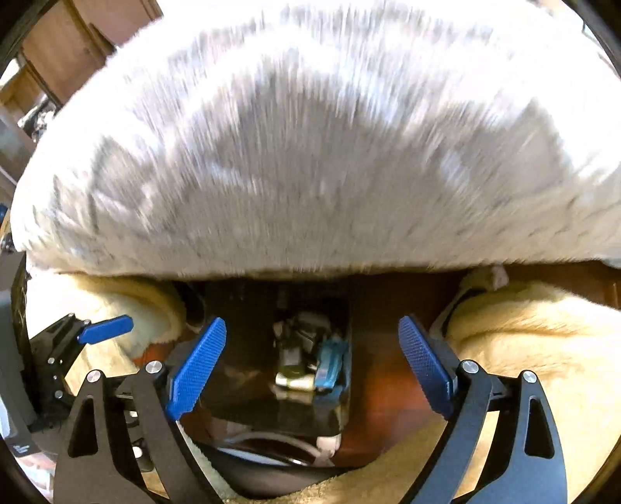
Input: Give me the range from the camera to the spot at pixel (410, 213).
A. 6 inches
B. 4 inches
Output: B
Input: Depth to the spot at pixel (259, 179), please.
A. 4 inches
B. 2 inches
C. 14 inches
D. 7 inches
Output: A
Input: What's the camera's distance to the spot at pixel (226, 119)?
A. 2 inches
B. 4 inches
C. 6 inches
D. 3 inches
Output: D
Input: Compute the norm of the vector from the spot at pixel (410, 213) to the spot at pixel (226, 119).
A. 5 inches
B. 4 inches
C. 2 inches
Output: B
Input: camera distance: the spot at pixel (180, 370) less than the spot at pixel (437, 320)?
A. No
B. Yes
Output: B
